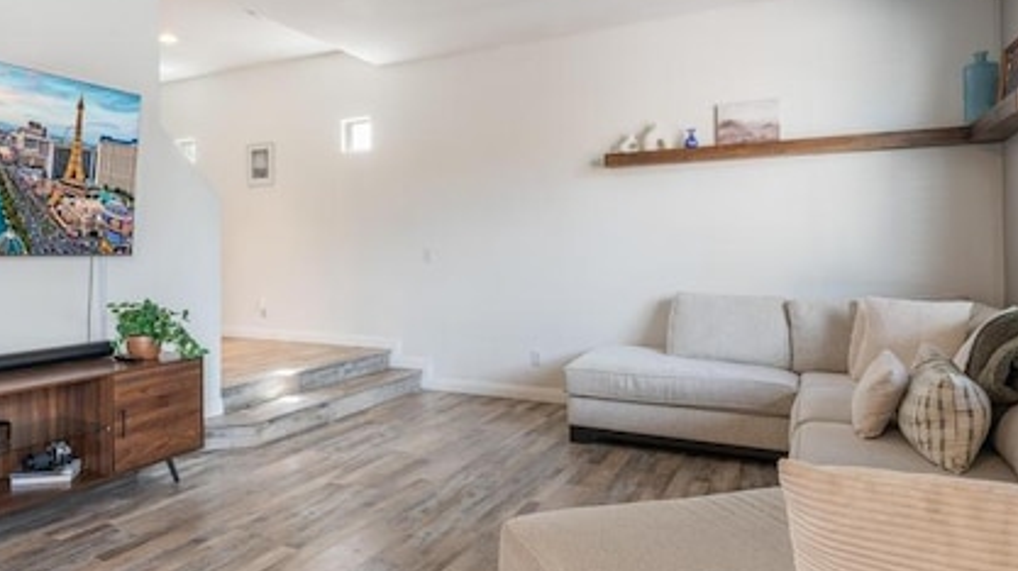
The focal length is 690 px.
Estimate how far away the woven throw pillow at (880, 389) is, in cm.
248.8
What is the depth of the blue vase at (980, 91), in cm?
373.2
